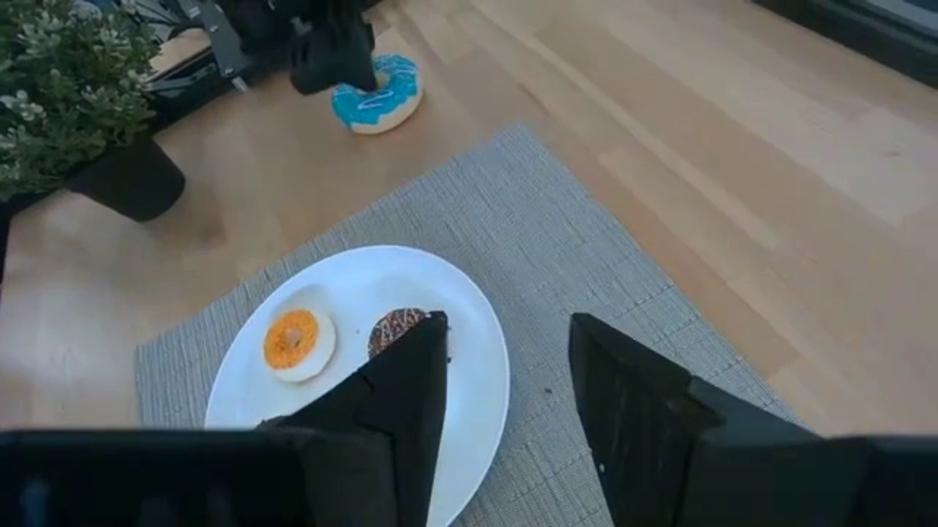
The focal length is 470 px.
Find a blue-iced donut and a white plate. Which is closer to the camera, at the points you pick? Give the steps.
Blue-iced donut: pixel (373, 111), depth ≈ 40.7 cm
White plate: pixel (370, 280), depth ≈ 33.6 cm
Compare the depths: 33.6 < 40.7
Closer: white plate
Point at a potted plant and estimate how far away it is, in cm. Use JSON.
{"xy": [79, 147], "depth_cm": 34.2}
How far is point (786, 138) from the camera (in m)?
0.312
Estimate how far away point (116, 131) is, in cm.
36.0
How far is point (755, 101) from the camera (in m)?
0.334
